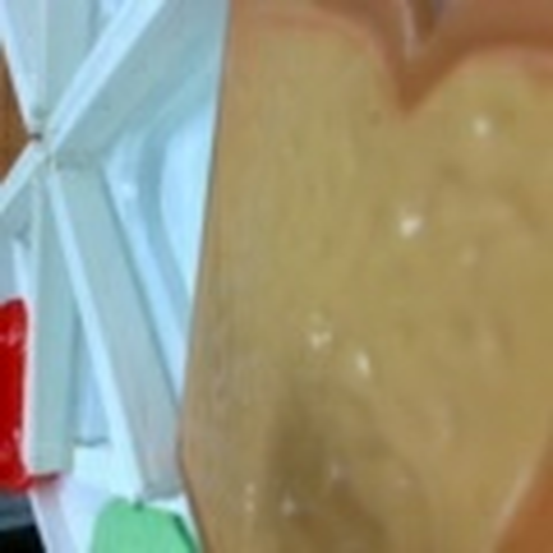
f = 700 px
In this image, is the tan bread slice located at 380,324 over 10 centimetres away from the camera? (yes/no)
no

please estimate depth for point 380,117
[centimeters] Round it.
I'd say 6 centimetres.

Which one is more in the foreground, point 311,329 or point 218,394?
Point 311,329 is closest.

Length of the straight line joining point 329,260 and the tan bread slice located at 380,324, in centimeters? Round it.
Somewhere around 1 centimetre.

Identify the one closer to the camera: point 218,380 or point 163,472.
Closer: point 218,380

